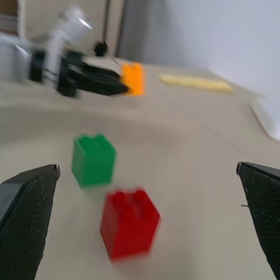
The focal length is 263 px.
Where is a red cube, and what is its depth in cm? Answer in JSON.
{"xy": [129, 222], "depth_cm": 17.1}
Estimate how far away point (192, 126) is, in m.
0.437
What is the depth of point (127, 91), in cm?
37.9
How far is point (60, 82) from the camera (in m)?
0.354
